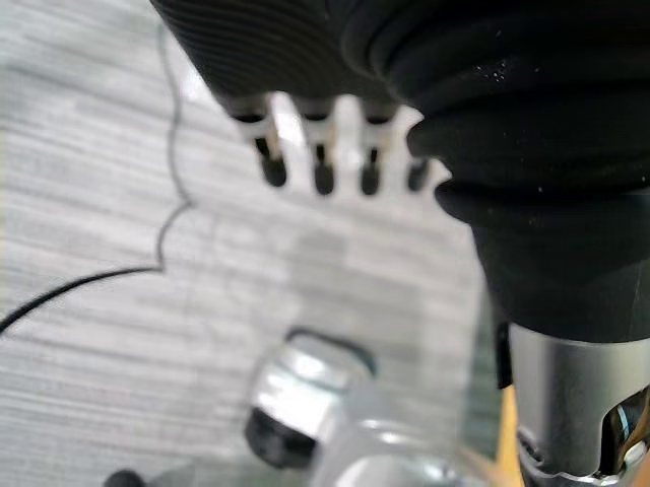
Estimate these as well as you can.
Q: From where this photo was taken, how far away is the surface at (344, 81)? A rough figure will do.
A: 0.08 metres
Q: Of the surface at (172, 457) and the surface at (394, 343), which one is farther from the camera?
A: the surface at (394, 343)
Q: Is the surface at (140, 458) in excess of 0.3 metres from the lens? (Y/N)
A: Y
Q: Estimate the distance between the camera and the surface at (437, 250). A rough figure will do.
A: 0.70 metres
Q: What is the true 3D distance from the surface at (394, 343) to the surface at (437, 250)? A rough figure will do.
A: 0.23 metres
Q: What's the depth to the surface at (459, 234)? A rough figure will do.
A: 0.72 metres
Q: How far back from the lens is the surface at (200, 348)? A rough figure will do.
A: 0.54 metres
